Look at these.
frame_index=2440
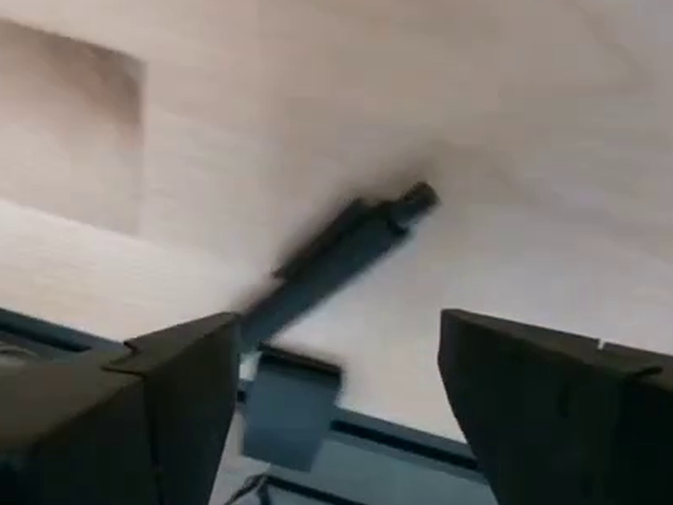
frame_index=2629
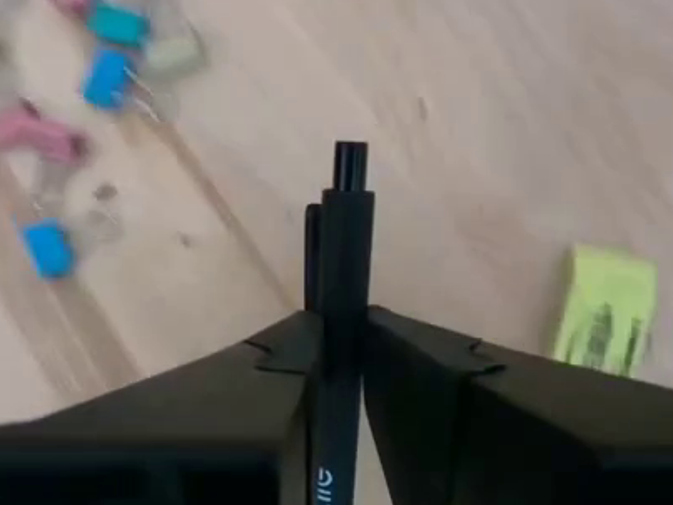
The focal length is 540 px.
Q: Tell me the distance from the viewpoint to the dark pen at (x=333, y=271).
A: 9.9 centimeters
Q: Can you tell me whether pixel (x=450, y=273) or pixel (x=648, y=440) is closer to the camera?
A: pixel (x=648, y=440)
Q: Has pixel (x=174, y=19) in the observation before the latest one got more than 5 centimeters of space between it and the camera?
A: yes
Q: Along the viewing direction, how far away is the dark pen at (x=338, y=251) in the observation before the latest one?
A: 11.4 centimeters
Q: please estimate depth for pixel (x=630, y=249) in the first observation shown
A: 11.1 centimeters
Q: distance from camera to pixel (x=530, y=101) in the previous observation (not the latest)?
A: 9.5 centimeters
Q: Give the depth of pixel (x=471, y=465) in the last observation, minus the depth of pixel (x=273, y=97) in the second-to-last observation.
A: -3.7 centimeters
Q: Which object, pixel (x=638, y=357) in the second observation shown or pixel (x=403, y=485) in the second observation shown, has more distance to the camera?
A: pixel (x=638, y=357) in the second observation shown
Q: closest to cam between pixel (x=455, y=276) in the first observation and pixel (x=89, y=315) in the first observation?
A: pixel (x=455, y=276) in the first observation
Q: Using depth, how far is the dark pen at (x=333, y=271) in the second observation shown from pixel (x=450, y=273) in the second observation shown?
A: 5.6 centimeters
